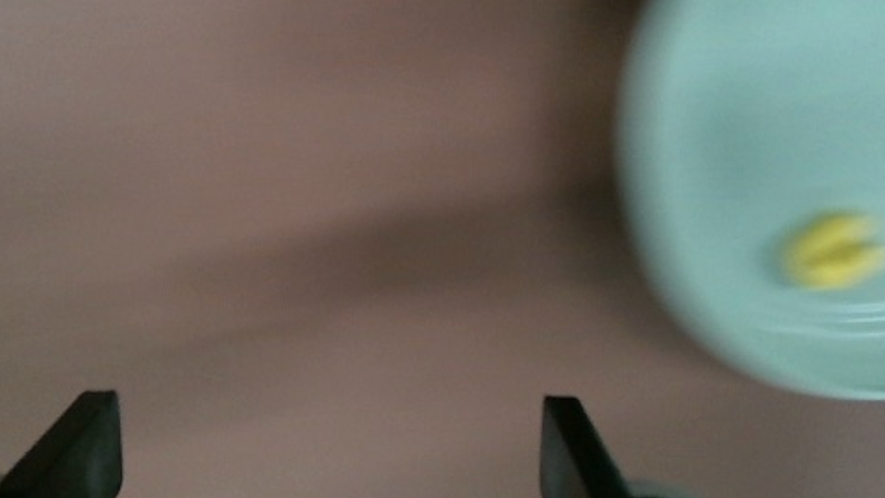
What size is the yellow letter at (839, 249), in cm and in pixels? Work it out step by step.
Real span ~ 3.1 cm
Opposite edges: (793, 278), (872, 229)
Span in pixels = sqrt((872 - 793)**2 + (278 - 229)**2) = 93 px
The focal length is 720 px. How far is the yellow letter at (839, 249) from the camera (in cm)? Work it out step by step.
Distance from the camera = focal length * real span / span in pixels = 720 * 3.1 / 93 = 24.0 cm
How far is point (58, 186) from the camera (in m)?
0.223
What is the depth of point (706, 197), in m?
0.224
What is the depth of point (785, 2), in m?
0.209
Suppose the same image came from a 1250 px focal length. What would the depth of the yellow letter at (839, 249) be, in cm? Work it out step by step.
Distance from the camera = focal length * real span / span in pixels = 1250 * 3.1 / 93 = 41.7 cm
